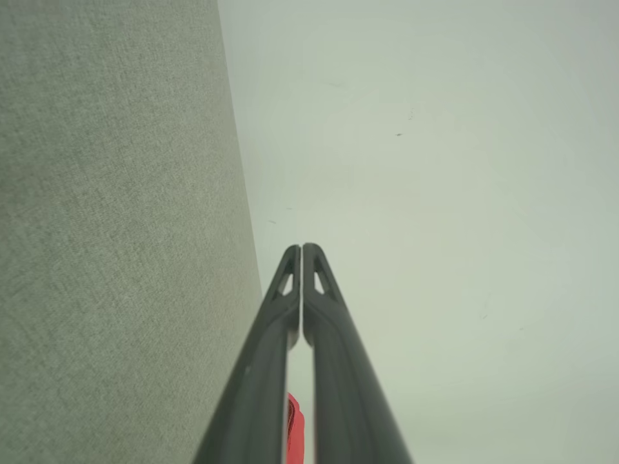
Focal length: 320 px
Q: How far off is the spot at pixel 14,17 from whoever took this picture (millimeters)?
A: Depth: 127 mm.
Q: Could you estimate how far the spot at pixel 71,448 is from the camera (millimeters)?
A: 149 mm from the camera.
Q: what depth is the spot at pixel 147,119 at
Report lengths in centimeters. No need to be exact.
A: Around 21 cm.
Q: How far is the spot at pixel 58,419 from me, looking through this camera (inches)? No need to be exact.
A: Roughly 6 in.
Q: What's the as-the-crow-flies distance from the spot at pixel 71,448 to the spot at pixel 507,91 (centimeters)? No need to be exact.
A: My estimate is 58 cm.
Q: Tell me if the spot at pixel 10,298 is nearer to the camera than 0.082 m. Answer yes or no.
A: no
